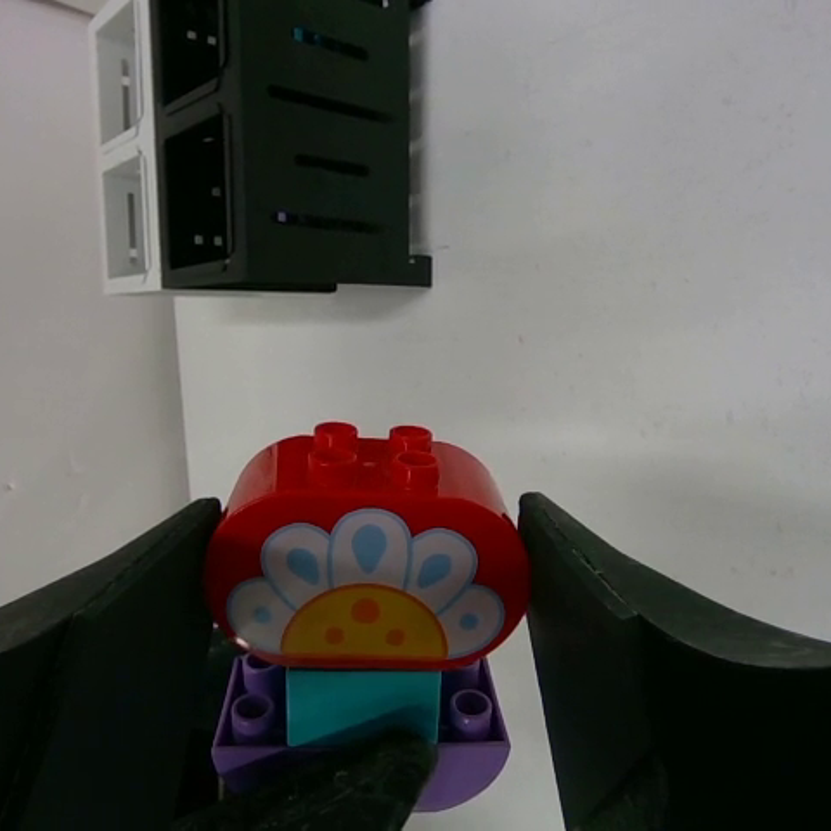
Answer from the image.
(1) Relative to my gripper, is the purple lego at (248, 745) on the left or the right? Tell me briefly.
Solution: My answer: left.
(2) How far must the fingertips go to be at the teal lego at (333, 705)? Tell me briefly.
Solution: About 41 mm from the teal lego at (333, 705).
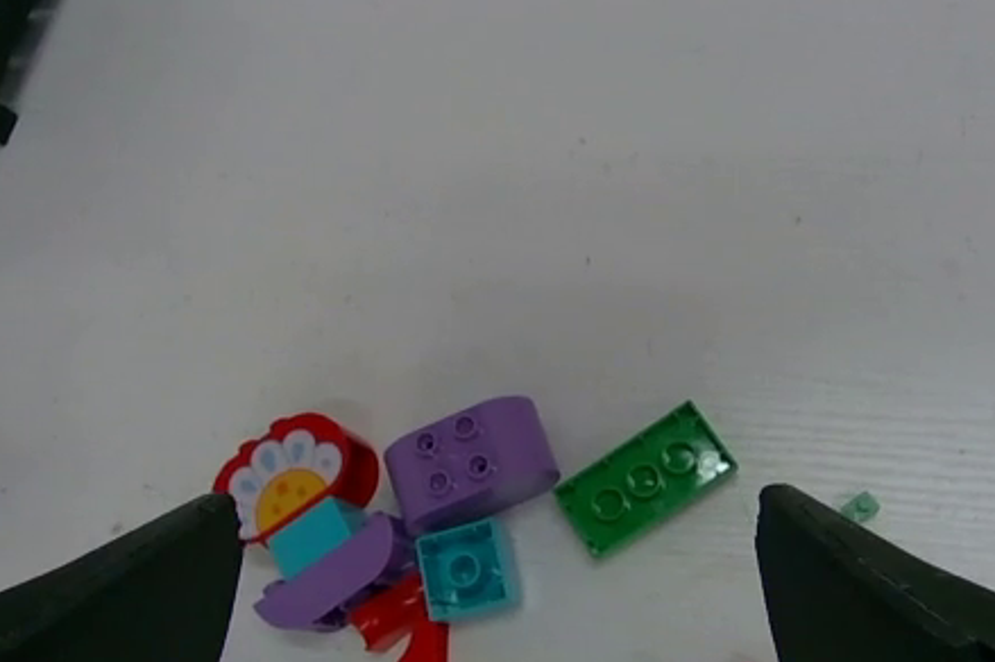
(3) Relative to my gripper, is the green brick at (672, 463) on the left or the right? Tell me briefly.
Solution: My answer: right.
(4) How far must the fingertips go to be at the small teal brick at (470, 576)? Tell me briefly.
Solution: About 200 mm from the small teal brick at (470, 576).
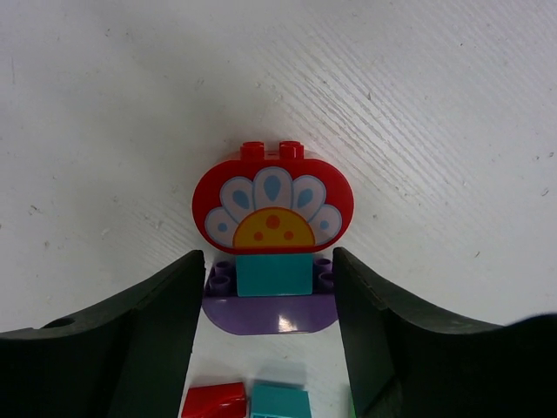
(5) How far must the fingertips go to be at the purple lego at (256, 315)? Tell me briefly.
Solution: About 26 mm from the purple lego at (256, 315).
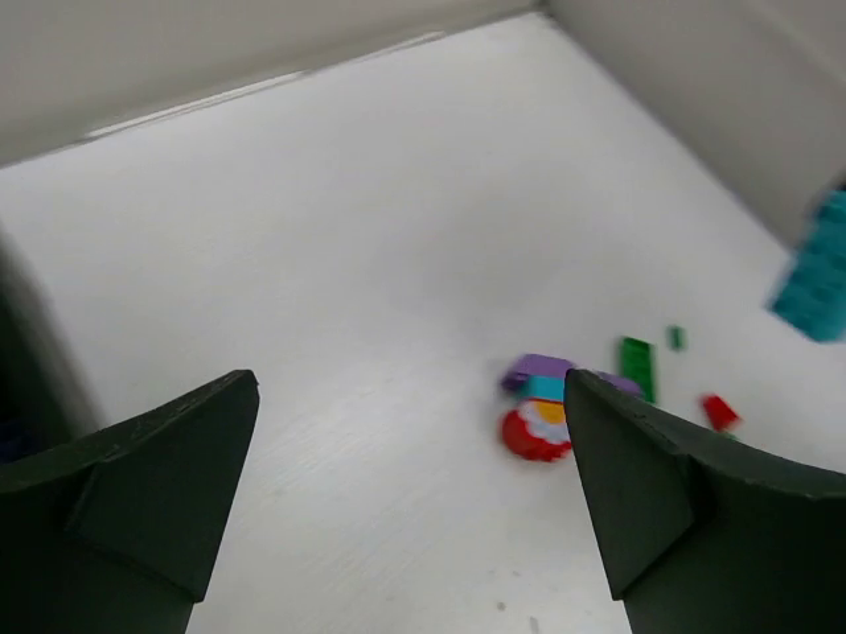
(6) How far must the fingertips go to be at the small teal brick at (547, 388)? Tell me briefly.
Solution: About 286 mm from the small teal brick at (547, 388).
